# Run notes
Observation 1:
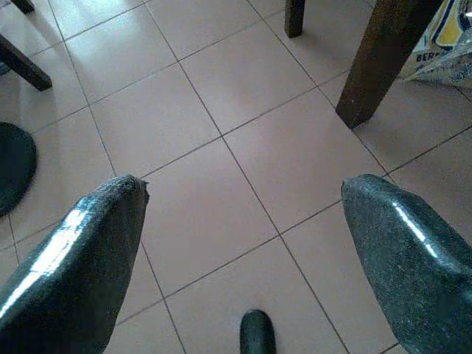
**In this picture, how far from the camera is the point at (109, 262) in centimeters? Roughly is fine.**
7

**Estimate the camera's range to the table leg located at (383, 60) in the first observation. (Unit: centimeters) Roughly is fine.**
50

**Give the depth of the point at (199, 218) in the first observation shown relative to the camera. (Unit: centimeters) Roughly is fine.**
70

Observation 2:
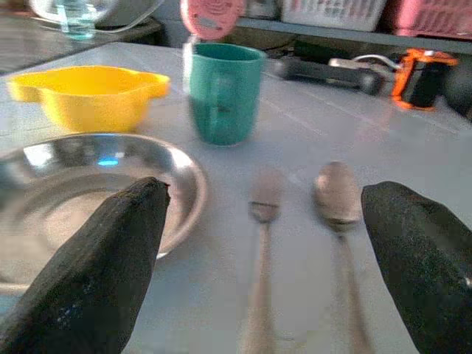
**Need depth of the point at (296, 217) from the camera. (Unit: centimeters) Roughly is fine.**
24

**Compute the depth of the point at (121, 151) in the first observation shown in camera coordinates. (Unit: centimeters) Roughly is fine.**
80

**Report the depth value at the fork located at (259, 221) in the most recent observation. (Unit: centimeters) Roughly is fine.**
23

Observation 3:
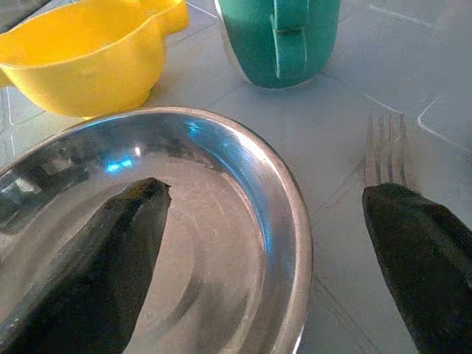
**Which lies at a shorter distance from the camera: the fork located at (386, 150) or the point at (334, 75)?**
fork located at (386, 150)

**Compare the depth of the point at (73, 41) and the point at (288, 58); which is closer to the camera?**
point at (288, 58)

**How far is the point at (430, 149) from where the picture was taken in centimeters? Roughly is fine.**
16

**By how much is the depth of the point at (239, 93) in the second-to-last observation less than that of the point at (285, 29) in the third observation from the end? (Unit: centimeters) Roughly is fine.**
58

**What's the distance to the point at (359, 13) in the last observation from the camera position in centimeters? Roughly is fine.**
28

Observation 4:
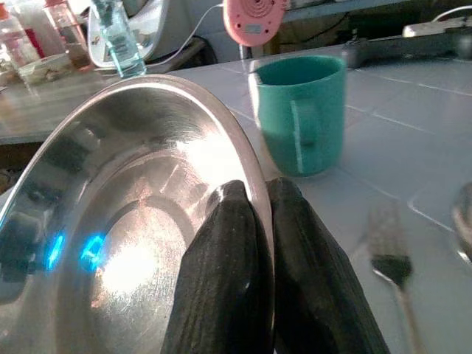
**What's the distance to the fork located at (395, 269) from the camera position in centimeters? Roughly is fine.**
18

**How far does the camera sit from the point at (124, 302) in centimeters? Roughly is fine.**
14

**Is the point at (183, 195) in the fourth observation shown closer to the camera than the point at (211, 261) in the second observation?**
yes

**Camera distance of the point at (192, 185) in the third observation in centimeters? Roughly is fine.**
16

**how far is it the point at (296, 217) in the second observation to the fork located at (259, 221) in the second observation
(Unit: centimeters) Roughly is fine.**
3

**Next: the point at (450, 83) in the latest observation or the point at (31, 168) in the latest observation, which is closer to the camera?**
point at (31, 168) in the latest observation

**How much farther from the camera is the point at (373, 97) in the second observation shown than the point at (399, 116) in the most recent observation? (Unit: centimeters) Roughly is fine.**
22

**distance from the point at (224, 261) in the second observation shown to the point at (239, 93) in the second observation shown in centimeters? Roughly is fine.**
16

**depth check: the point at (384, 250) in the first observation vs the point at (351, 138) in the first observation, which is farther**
point at (351, 138) in the first observation

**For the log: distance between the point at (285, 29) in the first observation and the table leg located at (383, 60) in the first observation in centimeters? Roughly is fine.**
43

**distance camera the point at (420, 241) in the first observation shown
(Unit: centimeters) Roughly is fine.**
6

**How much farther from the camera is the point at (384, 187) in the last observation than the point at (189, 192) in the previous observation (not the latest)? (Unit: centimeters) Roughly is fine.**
9

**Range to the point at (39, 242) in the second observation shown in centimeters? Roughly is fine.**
19

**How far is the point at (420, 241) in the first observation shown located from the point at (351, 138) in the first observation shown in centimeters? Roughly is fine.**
71

